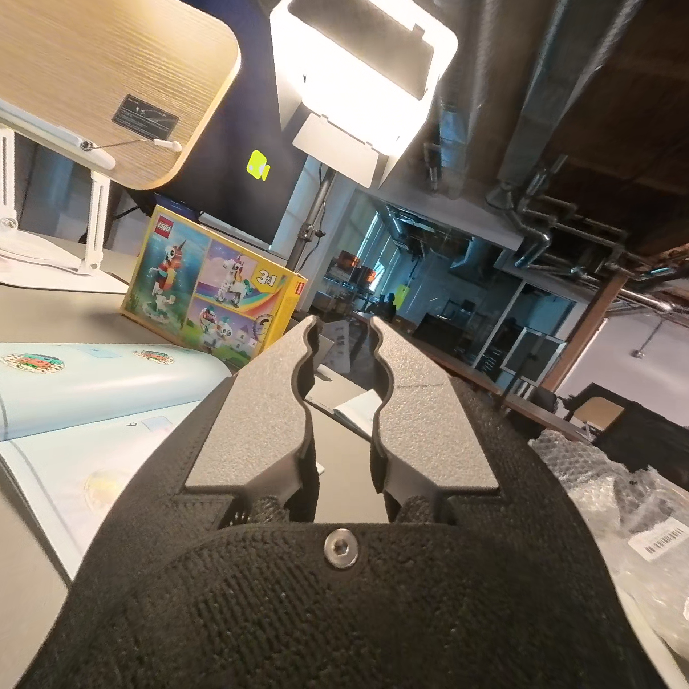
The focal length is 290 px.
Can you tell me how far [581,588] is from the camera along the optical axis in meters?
0.048

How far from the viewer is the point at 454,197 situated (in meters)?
4.565

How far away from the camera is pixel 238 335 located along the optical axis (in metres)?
0.339

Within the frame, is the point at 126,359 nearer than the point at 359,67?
Yes

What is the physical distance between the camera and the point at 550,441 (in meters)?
0.423

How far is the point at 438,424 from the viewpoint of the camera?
0.256ft

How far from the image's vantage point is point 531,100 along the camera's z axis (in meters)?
2.395

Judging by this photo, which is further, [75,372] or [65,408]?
[75,372]

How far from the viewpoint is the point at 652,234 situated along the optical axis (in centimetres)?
350.3

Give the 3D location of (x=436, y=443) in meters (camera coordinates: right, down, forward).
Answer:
(0.023, 0.025, 0.073)

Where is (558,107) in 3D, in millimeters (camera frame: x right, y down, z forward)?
(1693, -1877, 2333)

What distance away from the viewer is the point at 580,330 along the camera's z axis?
4.213 m

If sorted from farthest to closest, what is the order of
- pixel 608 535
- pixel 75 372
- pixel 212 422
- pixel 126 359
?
pixel 608 535 → pixel 126 359 → pixel 75 372 → pixel 212 422

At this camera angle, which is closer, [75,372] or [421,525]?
[421,525]

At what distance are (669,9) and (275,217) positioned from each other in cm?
291.4

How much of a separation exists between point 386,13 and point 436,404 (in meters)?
0.489

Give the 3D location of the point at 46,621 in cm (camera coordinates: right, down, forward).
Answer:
(-11.2, 10.4, 10.9)

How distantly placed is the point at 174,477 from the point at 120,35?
21.81 inches

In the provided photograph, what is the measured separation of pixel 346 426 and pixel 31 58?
586 millimetres

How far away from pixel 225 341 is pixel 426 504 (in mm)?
326

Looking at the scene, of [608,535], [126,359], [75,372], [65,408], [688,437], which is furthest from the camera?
[688,437]

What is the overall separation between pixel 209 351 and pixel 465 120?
3.585 m

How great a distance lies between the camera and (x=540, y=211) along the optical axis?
413.9cm
